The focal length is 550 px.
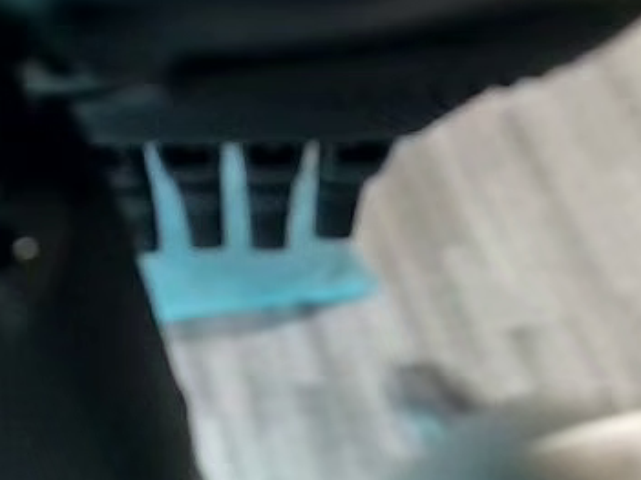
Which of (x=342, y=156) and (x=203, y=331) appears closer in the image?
(x=342, y=156)

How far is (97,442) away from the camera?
3.20 inches

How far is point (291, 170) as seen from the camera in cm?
11.4

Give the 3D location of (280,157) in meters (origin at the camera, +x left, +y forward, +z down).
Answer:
(0.008, 0.110, -0.016)

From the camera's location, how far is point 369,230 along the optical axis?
2.212ft

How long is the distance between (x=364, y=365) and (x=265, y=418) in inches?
5.13

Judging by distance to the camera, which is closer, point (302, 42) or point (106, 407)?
point (302, 42)

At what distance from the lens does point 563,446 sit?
0.605 feet

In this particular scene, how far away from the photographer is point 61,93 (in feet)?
0.199

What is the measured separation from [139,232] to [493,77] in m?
0.078

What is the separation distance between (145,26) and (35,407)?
5.0 centimetres

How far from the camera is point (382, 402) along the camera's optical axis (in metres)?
0.611

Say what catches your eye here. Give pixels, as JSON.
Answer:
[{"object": "cushion", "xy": [262, 281]}]

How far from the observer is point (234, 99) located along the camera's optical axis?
65 millimetres

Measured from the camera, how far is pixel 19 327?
2.46 inches

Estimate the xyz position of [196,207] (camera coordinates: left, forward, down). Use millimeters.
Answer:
(29, 127, -8)

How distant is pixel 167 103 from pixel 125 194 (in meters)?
0.042

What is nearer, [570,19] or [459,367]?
[570,19]
